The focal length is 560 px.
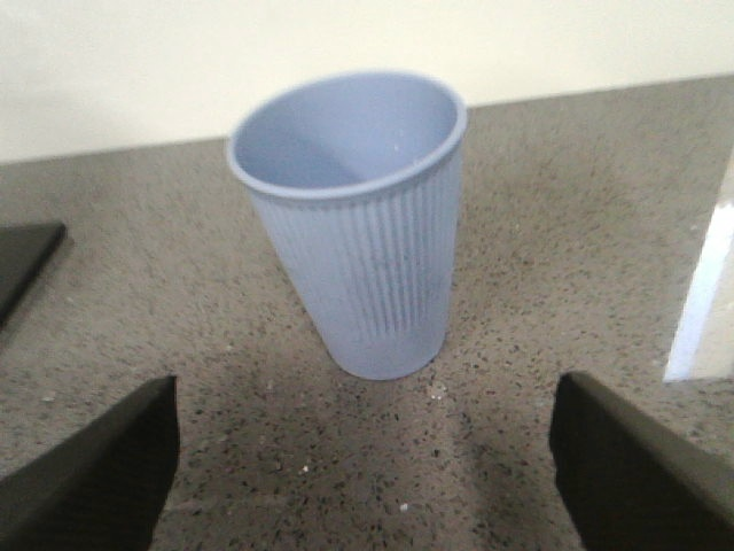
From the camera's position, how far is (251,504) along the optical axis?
0.684ft

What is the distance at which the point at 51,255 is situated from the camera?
13.81 inches

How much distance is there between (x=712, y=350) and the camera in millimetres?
229

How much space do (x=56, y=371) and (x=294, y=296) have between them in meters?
0.120

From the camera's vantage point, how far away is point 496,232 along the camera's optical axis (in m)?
0.305

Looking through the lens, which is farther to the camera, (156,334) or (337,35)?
(337,35)

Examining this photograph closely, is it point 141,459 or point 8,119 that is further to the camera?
point 8,119

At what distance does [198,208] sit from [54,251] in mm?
91

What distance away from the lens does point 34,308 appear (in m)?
0.317

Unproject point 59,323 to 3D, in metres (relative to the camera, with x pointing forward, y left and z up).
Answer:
(0.304, 0.168, -0.032)

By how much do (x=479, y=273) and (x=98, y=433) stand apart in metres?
0.218

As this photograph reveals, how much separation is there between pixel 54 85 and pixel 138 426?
16.28 inches

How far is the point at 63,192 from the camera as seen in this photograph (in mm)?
409

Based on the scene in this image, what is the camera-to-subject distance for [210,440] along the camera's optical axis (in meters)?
0.232

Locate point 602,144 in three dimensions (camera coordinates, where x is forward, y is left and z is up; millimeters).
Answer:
(351, -144, 74)

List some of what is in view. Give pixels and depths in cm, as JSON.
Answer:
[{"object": "cup", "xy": [354, 230], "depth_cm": 17.2}, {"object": "grey counter", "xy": [552, 230], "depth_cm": 30.0}]

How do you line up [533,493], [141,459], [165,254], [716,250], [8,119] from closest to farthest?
[141,459] → [533,493] → [716,250] → [165,254] → [8,119]

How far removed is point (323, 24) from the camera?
38.1cm
